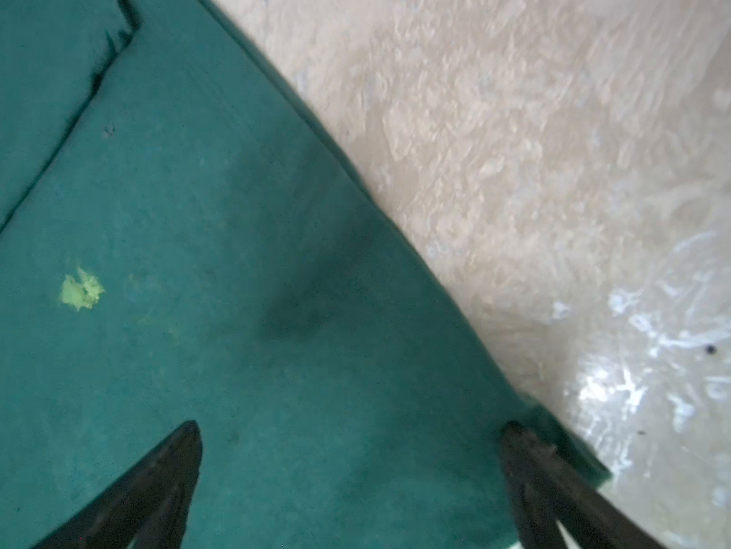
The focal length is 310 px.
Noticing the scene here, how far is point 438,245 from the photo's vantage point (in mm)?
106

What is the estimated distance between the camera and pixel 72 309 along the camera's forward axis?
15.2 centimetres

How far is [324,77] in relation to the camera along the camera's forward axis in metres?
0.112

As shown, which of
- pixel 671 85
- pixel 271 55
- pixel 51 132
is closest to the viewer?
pixel 671 85

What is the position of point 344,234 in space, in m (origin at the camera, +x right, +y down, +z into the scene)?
(-0.008, -0.014, 0.114)

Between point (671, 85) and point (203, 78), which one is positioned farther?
point (203, 78)

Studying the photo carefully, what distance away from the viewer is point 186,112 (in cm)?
12.5

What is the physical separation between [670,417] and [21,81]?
0.293 meters

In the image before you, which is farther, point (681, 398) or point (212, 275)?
point (212, 275)

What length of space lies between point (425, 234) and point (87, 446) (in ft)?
0.646

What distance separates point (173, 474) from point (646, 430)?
13.3 cm

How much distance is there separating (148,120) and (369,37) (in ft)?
0.329

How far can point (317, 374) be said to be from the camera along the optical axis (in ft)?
0.401

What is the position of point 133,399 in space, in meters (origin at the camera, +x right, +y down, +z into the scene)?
(-0.112, 0.056, 0.144)

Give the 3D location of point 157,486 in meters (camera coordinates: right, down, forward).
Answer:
(-0.050, 0.048, 0.072)

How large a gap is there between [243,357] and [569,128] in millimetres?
139

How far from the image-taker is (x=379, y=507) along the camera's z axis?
118mm

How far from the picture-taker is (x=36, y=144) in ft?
0.482

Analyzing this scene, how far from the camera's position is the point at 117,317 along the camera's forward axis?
0.144 meters

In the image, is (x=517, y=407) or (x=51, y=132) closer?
(x=517, y=407)

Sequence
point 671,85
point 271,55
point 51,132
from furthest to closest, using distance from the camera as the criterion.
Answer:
1. point 51,132
2. point 271,55
3. point 671,85

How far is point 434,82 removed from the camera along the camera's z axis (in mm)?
102

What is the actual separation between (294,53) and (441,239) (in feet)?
0.278
